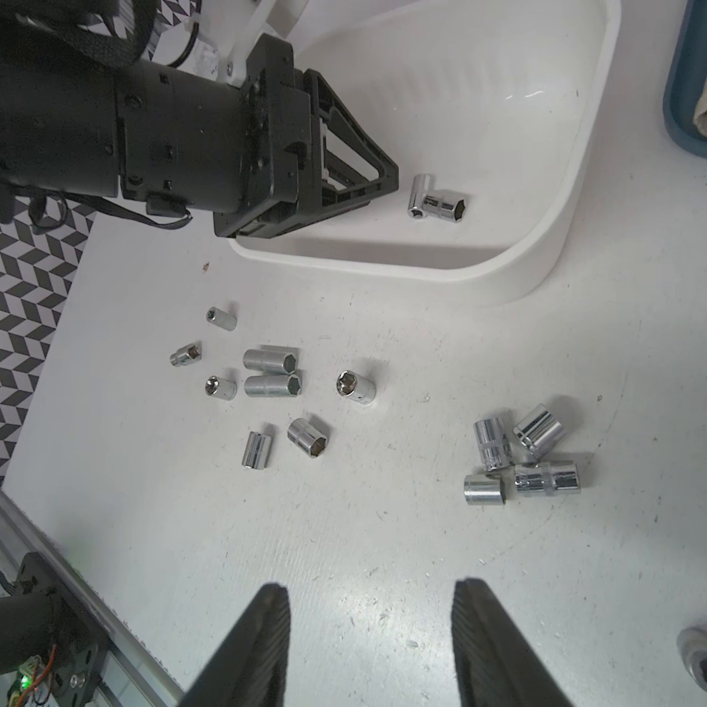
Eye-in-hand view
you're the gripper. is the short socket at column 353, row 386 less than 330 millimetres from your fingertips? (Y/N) Y.
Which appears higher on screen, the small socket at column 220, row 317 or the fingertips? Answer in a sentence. In the picture, the small socket at column 220, row 317 appears higher than the fingertips.
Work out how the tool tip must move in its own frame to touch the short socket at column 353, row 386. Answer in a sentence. You'd move 7 millimetres to the right, 36 millimetres down and 156 millimetres forward.
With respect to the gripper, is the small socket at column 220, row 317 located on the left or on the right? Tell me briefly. The small socket at column 220, row 317? left.
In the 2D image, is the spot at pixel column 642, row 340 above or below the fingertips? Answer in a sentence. In the 2D image, the spot at pixel column 642, row 340 is above the fingertips.
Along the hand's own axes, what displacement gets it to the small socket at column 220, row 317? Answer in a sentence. The TCP reaches the small socket at column 220, row 317 after a tool-frame translation of 106 millimetres to the left, 32 millimetres down and 262 millimetres forward.
